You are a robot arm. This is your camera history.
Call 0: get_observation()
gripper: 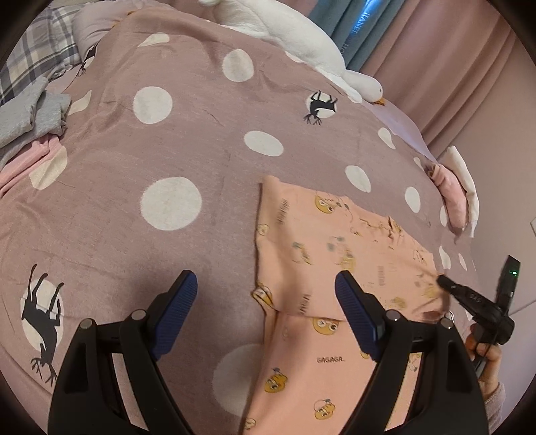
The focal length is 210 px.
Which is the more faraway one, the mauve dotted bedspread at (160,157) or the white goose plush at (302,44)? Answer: white goose plush
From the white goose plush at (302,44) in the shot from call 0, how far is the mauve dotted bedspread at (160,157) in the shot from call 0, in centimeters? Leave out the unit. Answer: 46.3
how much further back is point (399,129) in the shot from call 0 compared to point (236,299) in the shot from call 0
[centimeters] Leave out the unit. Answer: 49.8
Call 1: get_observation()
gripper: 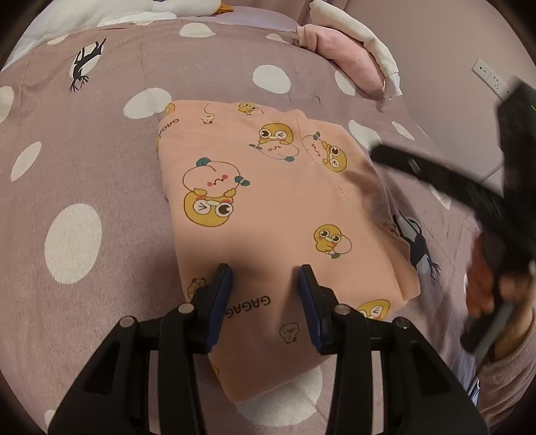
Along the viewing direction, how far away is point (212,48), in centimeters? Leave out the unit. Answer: 23.9
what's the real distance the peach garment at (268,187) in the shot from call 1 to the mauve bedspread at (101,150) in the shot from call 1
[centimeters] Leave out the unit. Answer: 18.1
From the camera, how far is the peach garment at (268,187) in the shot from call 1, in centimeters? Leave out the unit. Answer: 14.7
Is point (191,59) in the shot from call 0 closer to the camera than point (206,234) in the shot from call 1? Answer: no
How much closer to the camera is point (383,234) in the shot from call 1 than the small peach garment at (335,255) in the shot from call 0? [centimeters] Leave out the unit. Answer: 9.0
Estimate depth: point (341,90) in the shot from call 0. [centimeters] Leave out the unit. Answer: 42.6
